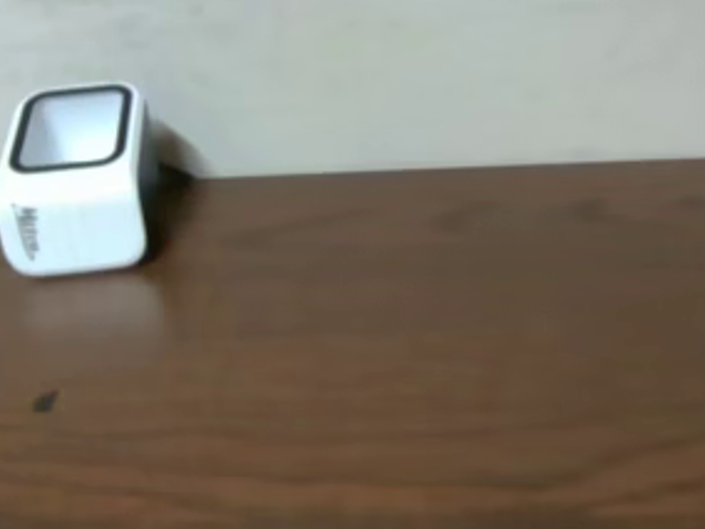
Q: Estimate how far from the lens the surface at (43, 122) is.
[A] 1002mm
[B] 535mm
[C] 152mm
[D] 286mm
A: B
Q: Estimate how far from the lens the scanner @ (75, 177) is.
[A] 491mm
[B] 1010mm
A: A
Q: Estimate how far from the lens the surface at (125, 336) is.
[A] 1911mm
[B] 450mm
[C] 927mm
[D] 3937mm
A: B
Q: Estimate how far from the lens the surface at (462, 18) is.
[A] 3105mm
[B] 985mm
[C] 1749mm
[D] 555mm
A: D
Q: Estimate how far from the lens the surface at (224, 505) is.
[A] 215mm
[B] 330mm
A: B
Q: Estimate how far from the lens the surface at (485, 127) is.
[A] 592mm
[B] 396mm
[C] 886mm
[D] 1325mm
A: A
